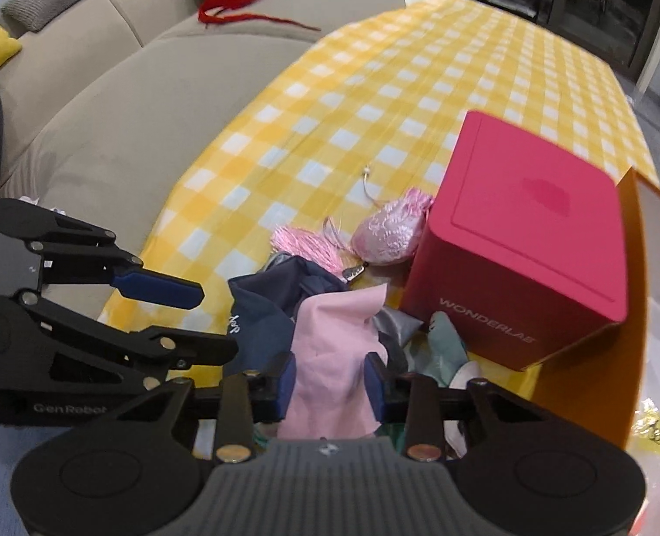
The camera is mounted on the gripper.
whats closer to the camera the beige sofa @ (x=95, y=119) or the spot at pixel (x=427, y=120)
The spot at pixel (x=427, y=120)
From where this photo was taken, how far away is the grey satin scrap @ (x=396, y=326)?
Around 208 mm
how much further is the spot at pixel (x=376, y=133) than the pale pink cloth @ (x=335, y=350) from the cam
Around 176 mm
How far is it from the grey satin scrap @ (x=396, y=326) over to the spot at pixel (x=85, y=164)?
Around 494 mm
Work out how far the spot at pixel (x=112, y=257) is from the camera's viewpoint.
Around 137 mm
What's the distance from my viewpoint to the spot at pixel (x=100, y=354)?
Around 92 mm
